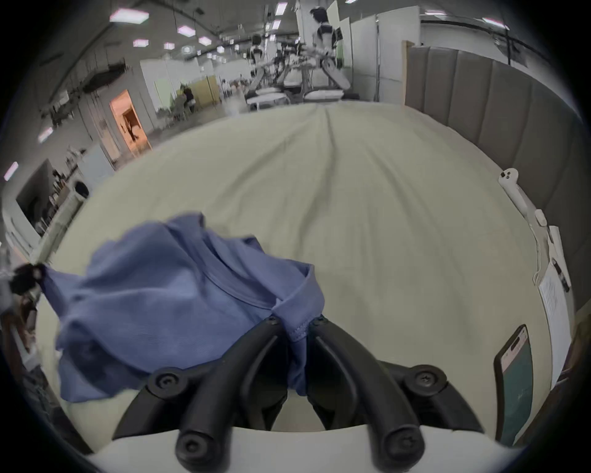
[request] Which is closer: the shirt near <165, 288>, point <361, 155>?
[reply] the shirt near <165, 288>
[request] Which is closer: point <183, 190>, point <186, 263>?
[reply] point <186, 263>
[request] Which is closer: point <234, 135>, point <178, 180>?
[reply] point <178, 180>
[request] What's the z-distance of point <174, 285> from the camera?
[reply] 18.6 cm
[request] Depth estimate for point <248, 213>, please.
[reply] 20.5 cm
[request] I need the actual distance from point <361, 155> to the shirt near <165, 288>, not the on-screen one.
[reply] 35.9 cm
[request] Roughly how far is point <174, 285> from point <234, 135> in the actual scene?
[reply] 42.0 cm
